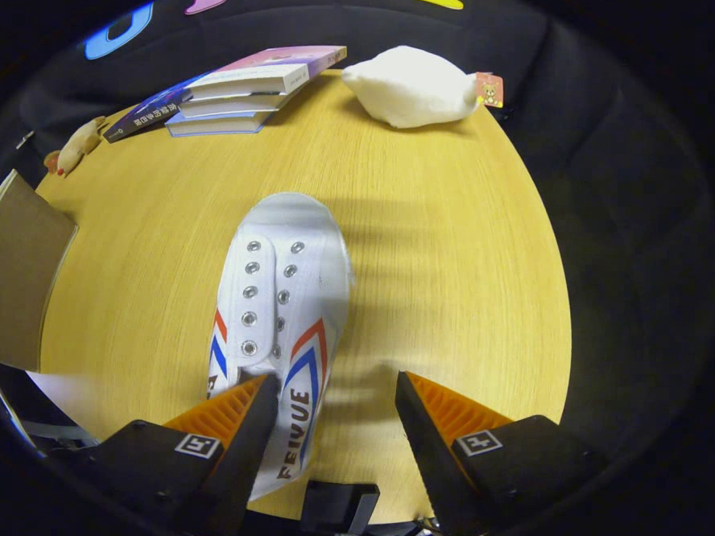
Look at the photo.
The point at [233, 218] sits 8.9 inches from the camera.
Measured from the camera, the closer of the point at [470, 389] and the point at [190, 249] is the point at [470, 389].
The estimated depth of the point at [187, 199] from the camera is 9.4 inches.
